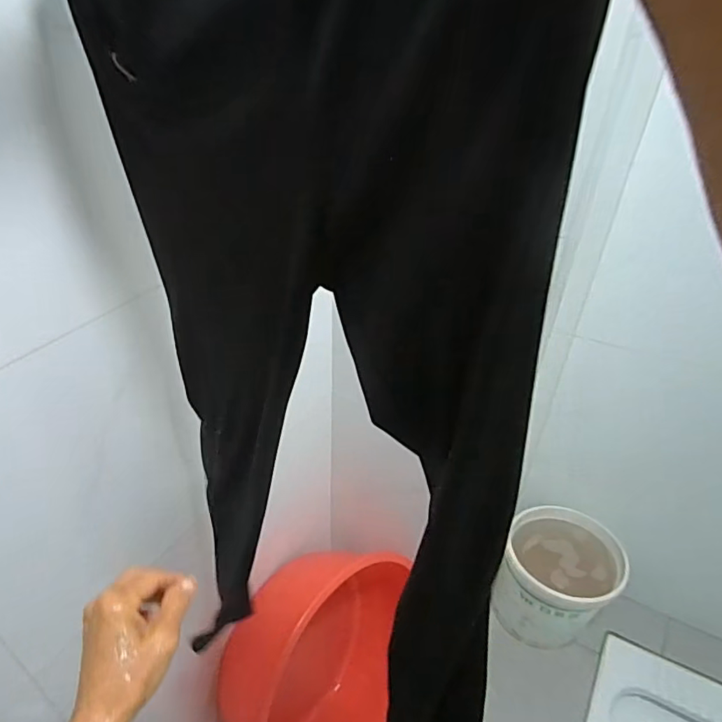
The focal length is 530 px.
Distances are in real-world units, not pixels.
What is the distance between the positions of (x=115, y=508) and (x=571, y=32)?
26.59 inches

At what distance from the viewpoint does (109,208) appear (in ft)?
1.79

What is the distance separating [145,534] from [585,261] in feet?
3.51

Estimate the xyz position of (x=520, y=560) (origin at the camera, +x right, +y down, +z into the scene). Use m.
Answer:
(0.434, 0.554, 1.455)

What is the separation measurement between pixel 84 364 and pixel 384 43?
441mm

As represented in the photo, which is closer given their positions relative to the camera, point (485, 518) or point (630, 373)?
point (485, 518)

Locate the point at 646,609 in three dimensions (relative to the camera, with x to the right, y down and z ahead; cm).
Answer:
(87.4, 77.6, 166.2)

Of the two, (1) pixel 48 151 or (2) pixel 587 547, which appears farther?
(2) pixel 587 547

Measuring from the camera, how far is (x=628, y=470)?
1.68 meters

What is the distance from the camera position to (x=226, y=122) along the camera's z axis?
382 mm

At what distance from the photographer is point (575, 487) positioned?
1.82 m

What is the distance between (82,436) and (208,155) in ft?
1.21

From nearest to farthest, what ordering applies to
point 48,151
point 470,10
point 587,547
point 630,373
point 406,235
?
point 470,10, point 406,235, point 48,151, point 587,547, point 630,373

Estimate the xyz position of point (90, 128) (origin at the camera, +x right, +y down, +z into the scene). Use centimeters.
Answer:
(-25.9, -21.9, 51.2)

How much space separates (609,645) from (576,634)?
0.441 ft

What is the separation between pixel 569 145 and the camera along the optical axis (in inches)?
11.01

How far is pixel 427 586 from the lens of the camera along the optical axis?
41.4cm

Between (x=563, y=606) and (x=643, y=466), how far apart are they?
0.52 meters

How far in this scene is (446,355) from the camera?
0.35 metres

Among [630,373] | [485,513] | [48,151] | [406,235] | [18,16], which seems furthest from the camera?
[630,373]

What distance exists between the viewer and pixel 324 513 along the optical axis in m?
1.35

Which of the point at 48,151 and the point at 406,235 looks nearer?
the point at 406,235

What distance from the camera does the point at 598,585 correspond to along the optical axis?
136.7 centimetres
